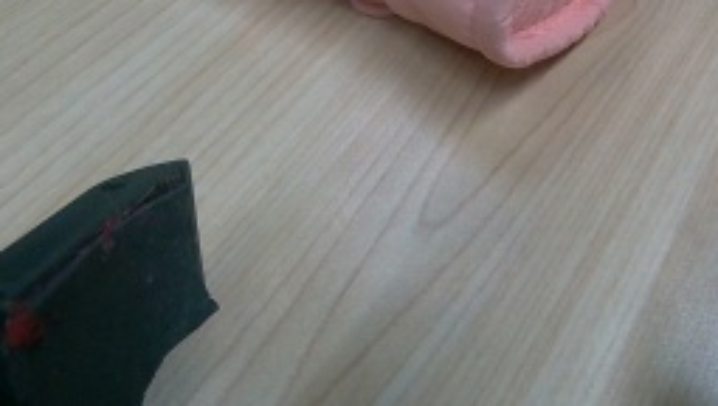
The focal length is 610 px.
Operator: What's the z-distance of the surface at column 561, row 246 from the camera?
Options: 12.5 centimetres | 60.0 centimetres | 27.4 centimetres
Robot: 12.5 centimetres
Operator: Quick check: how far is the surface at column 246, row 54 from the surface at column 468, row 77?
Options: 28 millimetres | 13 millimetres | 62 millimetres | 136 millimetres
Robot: 62 millimetres
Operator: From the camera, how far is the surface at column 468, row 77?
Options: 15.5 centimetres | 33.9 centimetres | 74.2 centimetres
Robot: 15.5 centimetres
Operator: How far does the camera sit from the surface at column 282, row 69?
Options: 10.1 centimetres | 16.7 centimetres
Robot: 16.7 centimetres
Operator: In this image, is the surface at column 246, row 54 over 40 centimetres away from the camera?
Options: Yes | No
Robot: No
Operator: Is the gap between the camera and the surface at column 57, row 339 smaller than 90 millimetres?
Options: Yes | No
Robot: Yes
